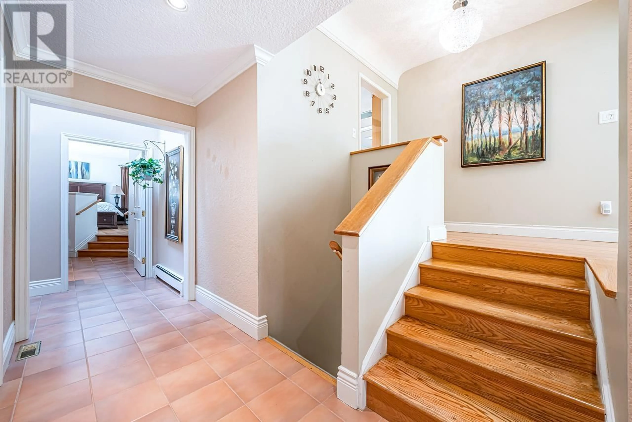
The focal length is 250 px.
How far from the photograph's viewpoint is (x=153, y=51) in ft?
6.88

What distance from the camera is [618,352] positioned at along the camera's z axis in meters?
0.85

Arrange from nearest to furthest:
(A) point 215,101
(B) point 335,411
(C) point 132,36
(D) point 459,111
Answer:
(B) point 335,411 < (C) point 132,36 < (A) point 215,101 < (D) point 459,111

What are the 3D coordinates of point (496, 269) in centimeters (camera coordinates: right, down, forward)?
(132, 43, 183)

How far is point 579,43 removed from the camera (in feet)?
9.17

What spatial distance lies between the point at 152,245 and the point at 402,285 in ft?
13.0

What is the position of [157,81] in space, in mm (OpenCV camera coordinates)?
(-1634, -1340, 2586)

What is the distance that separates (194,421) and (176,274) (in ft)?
8.12

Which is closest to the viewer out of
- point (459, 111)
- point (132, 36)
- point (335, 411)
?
point (335, 411)

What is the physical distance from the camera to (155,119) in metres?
2.72

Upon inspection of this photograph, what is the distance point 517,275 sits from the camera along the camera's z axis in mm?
1667

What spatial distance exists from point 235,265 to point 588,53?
4396mm

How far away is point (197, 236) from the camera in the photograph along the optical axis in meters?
3.02

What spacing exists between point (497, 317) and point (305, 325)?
178 cm

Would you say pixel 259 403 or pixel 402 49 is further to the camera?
pixel 402 49

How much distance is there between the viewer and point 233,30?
1.87m

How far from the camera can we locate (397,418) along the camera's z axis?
51.3 inches

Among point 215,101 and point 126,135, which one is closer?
point 215,101

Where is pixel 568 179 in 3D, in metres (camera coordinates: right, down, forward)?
(2.88, -0.36, 2.86)

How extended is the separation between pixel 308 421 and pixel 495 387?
0.96 metres

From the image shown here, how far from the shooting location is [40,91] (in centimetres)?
214

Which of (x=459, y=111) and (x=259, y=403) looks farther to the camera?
(x=459, y=111)

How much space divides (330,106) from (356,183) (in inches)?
39.0
